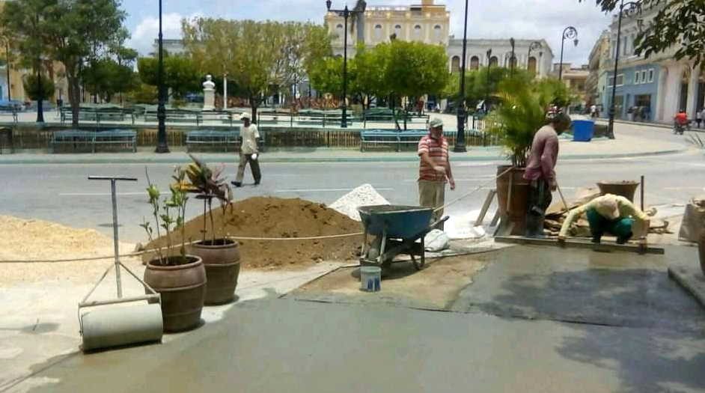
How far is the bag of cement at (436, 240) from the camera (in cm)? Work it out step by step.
Opposite edges: (424, 240), (449, 240)
Physical size ≈ 32.3 cm
Apparent size = 449 - 424 = 25 px
Focal length ≈ 690 px
Depth = focal length * physical size / apparent size = 690 * 32.3 / 25 = 891.5 cm
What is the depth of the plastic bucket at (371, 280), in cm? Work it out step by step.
Opposite edges: (370, 265), (370, 292)
Physical size ≈ 26.2 cm
Apparent size = 292 - 265 = 27 px
Depth = focal length * physical size / apparent size = 690 * 26.2 / 27 = 669.6 cm
